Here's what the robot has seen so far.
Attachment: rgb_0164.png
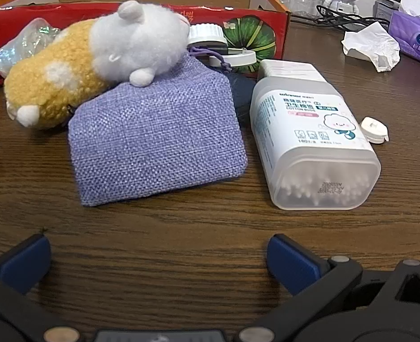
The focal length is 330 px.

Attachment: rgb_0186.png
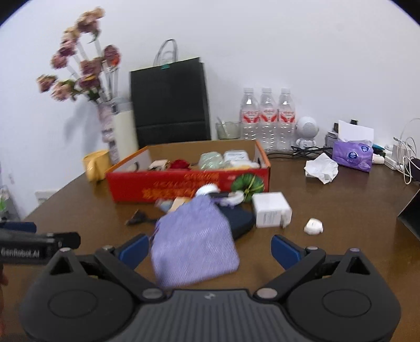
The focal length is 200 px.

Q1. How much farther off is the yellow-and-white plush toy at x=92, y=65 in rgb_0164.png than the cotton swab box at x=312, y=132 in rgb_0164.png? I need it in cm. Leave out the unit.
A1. 3.7

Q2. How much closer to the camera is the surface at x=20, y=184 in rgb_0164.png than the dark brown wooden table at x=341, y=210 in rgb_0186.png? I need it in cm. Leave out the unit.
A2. 12.8

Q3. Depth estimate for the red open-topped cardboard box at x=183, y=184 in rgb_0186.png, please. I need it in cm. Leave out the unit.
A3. 35.0

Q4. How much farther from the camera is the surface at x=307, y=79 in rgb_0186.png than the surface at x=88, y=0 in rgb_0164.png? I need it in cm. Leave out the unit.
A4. 9.7

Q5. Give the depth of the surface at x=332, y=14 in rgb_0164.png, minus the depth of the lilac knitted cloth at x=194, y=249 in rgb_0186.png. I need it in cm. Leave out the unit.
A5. 34.9

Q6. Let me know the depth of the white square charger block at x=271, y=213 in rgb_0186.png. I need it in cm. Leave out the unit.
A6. 28.5

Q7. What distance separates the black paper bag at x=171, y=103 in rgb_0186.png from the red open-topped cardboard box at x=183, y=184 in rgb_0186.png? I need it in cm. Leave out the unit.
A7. 33.9

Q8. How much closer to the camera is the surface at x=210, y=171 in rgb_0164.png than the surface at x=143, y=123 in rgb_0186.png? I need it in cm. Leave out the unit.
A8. 40.2

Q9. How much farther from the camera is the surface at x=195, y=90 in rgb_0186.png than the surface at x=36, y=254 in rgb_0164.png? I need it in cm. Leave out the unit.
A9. 41.4

